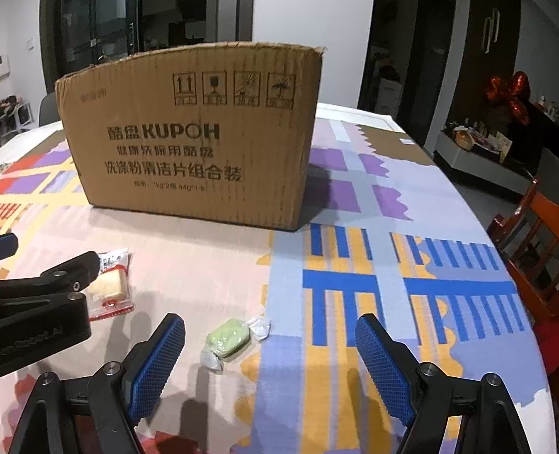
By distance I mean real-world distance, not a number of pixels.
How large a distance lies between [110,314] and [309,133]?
0.19 metres

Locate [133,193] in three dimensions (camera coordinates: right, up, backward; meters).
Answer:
(-0.138, 0.034, -0.214)

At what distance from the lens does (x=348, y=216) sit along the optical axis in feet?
0.83

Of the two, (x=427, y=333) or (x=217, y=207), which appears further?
(x=217, y=207)

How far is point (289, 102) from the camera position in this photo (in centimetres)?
14.8

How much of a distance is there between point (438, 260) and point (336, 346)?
0.14 meters

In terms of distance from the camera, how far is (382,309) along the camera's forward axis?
0.17 m

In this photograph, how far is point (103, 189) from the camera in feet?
0.70

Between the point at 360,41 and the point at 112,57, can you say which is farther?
the point at 112,57

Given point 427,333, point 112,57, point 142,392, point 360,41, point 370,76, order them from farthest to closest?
point 370,76 > point 112,57 > point 360,41 > point 427,333 > point 142,392

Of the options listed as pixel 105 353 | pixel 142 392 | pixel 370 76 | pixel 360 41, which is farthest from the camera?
pixel 370 76

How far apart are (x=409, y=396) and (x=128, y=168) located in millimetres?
244

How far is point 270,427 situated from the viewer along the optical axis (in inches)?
4.29

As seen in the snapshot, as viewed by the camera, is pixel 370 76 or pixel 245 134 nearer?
pixel 245 134

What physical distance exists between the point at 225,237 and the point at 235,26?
1.42m

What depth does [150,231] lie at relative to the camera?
0.706ft

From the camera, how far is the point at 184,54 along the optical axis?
12.9cm

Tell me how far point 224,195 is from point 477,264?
0.874 ft

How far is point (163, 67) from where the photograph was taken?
134mm

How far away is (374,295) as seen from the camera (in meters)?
0.18

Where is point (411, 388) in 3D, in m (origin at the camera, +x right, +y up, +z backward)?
(0.043, -0.050, -0.061)

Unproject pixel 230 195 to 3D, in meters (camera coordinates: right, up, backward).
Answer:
(-0.040, 0.026, -0.204)

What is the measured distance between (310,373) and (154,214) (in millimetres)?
199
